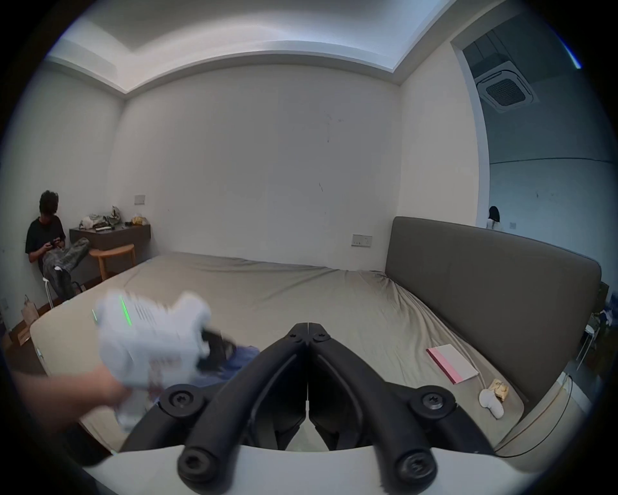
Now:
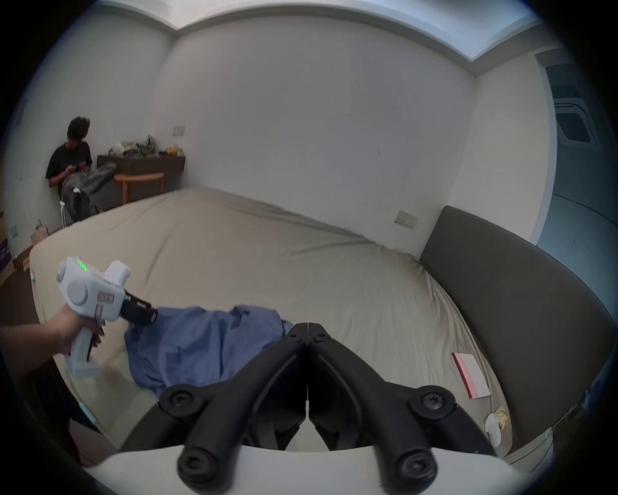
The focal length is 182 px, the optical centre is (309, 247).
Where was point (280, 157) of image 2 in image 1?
[234, 213]
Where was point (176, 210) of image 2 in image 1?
[152, 281]
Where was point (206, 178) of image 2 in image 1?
[173, 243]
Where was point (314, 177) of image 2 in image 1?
[269, 225]
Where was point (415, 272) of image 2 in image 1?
[380, 287]
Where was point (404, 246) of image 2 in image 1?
[366, 264]
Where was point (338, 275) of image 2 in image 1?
[304, 310]
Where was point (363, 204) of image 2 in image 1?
[318, 238]
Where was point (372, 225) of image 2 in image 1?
[331, 254]
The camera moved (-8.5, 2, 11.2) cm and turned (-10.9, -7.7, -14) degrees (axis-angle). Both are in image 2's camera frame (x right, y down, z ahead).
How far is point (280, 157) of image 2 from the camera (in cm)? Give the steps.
Match in image 1: (234, 213)
Lens distortion: too large to triangulate
Depth by eye ≈ 124.3 cm
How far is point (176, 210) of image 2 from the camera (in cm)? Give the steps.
Match in image 1: (152, 281)
Lens distortion: too large to triangulate
Depth by eye ≈ 83.0 cm
